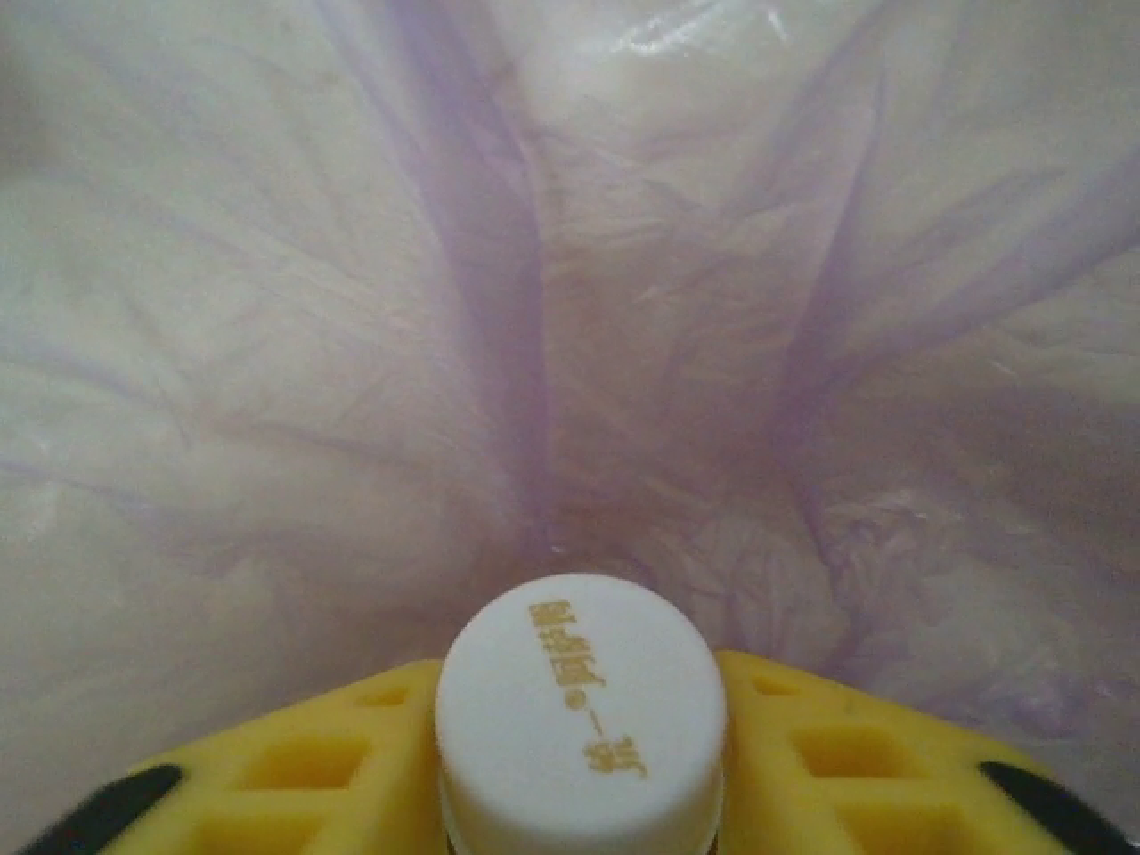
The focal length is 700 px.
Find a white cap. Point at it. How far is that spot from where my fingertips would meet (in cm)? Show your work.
Where the fingertips would meet: pixel (580, 691), depth ≈ 9.3 cm
White cap: pixel (579, 699), depth ≈ 6.9 cm
Ahead = object depth - fingertip depth = 6.9 - 9.3 = -2.4 cm
Right of the fingertips ≈ 0.0 cm
Down from the fingertips ≈ -0.9 cm
Distance = sqrt(ahead^2 + right^2 + down^2) = sqrt((-2.4)^2 + 0.0^2 + (-0.9)^2) = 2.6 cm
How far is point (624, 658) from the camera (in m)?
0.073
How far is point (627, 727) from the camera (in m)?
0.066
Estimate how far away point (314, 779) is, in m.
0.071
